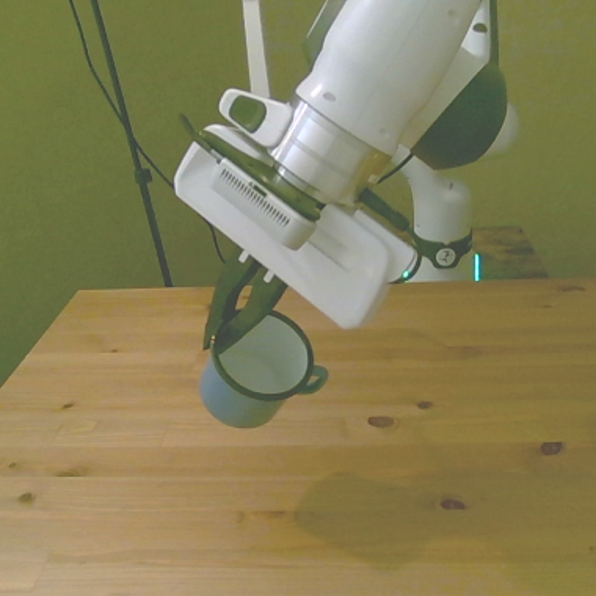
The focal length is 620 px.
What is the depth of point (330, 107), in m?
0.429
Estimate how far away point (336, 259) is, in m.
0.469
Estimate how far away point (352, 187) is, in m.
0.454
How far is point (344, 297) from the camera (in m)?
0.470
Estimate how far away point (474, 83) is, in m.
0.509
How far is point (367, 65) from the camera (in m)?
0.417
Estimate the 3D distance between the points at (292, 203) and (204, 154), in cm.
8.5
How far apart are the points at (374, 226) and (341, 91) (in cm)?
9.6
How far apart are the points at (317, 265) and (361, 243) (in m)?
0.039
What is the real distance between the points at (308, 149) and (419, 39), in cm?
10.4
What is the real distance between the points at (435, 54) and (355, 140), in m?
0.079
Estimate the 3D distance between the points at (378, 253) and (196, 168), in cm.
17.0
